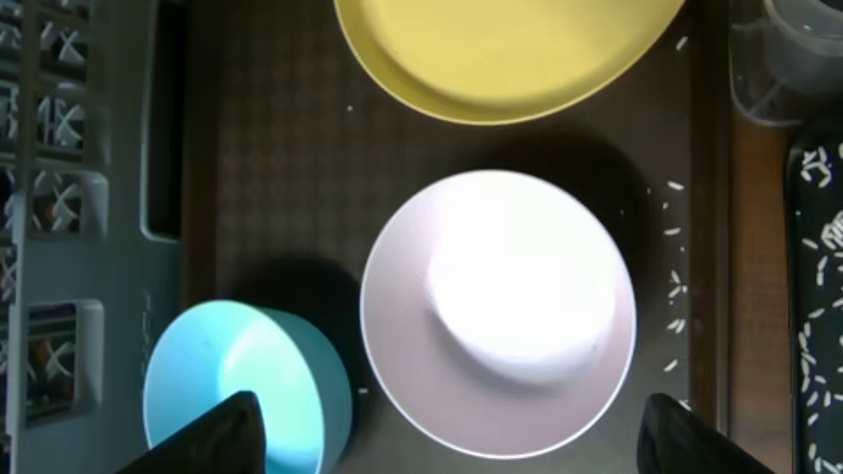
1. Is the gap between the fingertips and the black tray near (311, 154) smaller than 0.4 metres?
Yes.
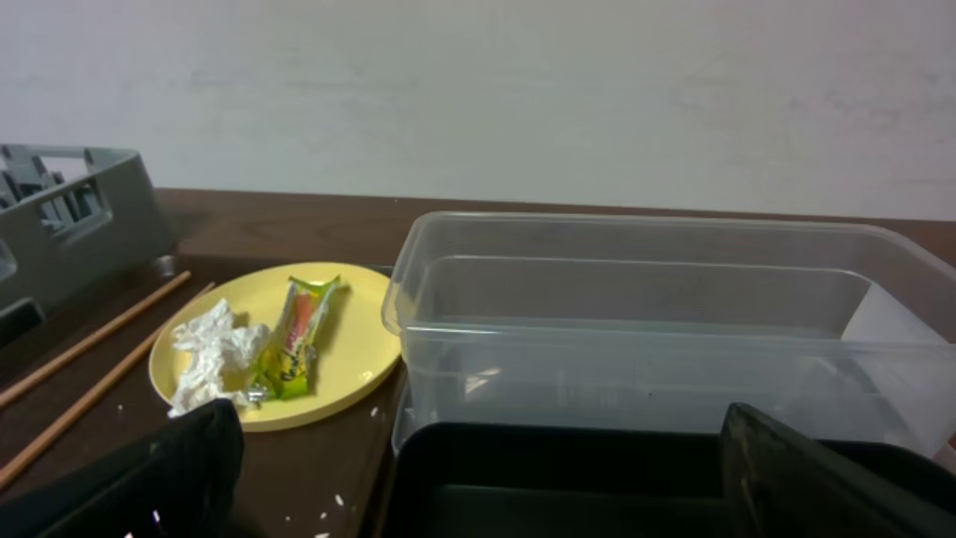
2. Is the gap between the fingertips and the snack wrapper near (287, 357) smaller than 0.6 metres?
Yes.
